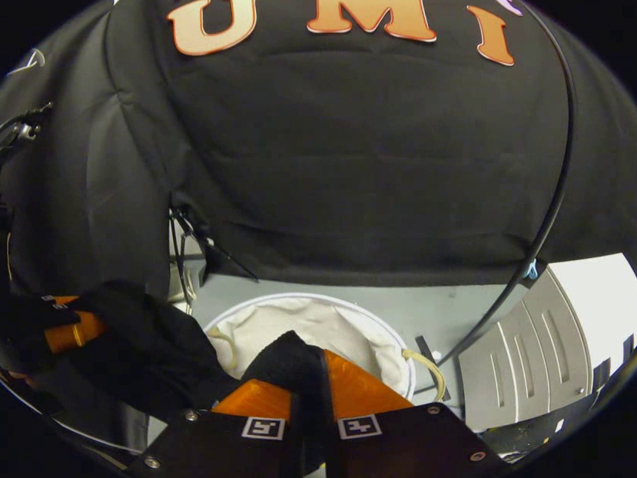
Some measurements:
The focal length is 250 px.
Depth estimate for point column 269, row 151, please. I need it in m.

0.753

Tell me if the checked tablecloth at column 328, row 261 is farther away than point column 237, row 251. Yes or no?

not in frame

Say the depth of point column 306, row 162. I need it in m.

0.770

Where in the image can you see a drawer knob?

not visible

